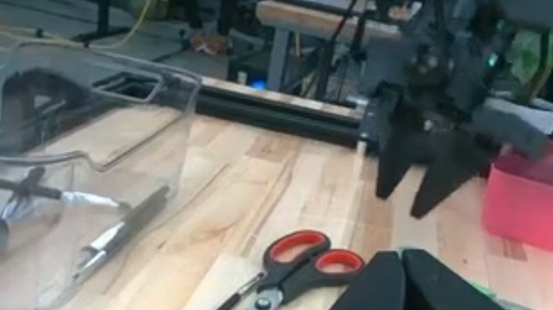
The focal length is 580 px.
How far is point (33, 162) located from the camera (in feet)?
1.09

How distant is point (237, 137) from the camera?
757mm

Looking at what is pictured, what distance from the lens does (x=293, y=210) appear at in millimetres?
577

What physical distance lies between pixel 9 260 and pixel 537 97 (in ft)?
2.29

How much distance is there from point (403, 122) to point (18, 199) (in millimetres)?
286

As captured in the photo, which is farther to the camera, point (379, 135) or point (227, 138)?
point (227, 138)

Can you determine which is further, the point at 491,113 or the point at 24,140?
the point at 24,140

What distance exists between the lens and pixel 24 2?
4.64 m

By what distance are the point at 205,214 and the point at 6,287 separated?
0.20m

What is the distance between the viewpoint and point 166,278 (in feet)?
1.44

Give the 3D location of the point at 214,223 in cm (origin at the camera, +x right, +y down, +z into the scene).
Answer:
(-5.3, 6.1, 52.9)

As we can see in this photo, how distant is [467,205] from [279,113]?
0.984 ft

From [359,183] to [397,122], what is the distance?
19.6 cm

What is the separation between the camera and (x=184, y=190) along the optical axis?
0.58 meters

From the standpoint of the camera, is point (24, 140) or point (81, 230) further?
point (24, 140)

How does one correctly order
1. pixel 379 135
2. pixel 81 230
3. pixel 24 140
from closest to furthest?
1. pixel 81 230
2. pixel 379 135
3. pixel 24 140

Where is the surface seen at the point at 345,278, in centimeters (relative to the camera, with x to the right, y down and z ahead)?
(5.6, 9.8, 45.7)

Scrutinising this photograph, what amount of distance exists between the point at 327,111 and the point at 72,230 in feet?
1.78

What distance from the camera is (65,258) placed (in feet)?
1.26

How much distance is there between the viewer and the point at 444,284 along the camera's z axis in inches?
3.35

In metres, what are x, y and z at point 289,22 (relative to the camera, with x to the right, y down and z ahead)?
(0.052, -0.440, 1.962)

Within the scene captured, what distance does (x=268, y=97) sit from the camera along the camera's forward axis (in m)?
0.90

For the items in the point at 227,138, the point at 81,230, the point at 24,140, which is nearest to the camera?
the point at 81,230
